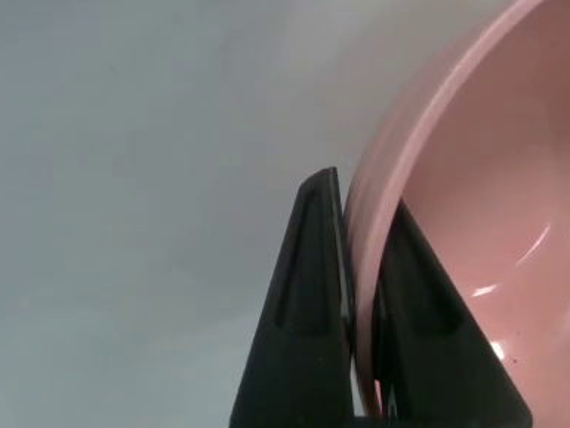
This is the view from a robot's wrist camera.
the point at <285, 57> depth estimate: 5.7 in.
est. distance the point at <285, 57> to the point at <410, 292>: 3.5 in.
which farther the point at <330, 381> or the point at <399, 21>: The point at <399, 21>.
